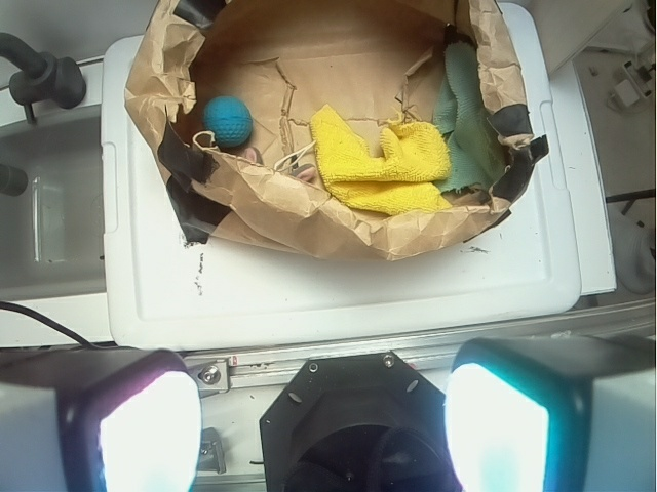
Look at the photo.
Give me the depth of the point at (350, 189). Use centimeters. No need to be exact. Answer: 26 centimeters.
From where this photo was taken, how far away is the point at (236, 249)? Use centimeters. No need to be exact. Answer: 27 centimeters.
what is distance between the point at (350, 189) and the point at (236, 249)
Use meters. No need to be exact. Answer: 0.10 meters.
